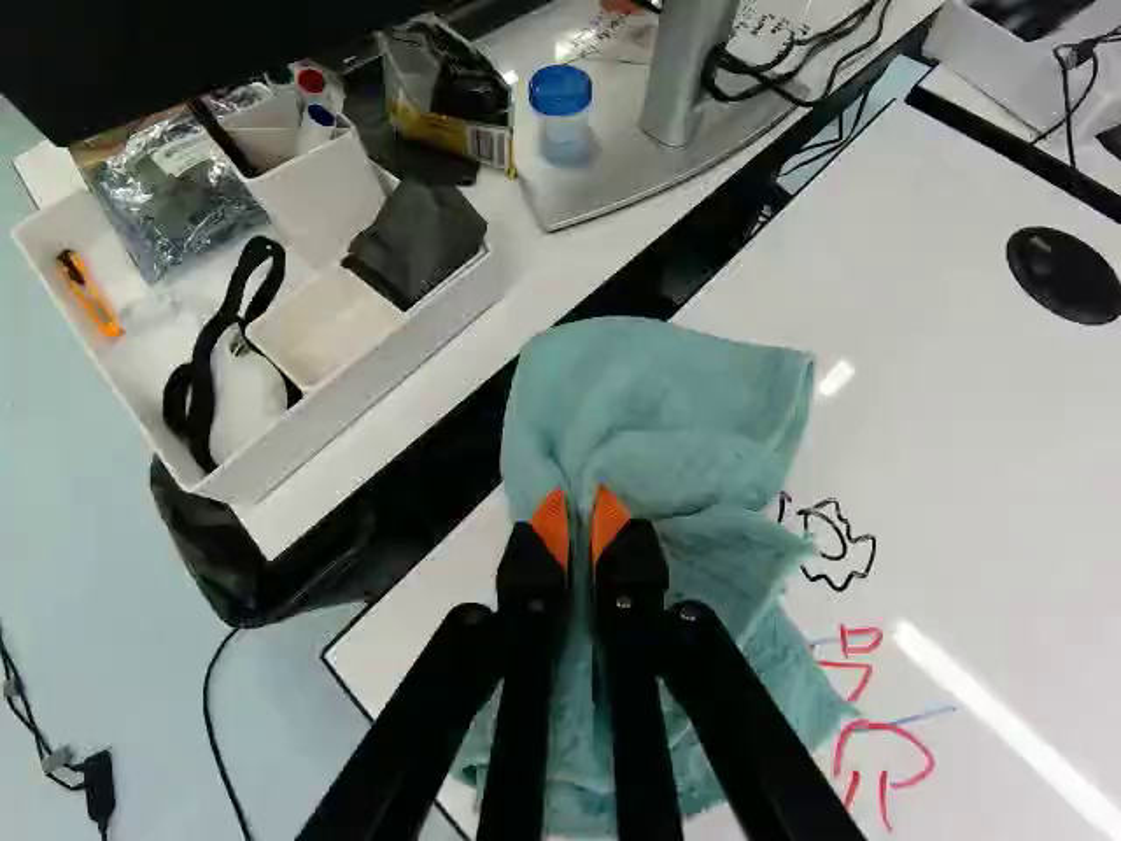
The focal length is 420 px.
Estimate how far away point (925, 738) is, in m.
0.188
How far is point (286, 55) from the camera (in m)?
0.212
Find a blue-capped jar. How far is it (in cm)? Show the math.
Location: (557, 86)
Edges: (539, 115), (588, 114)
Apparent size = √((588 − 539)² + (115 − 114)²) = 49 px
Real size ≈ 4.4 cm
Distance = focal length × real size / apparent size = 420 × 4.4 / 49 = 37.7 cm
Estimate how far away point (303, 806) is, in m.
0.788
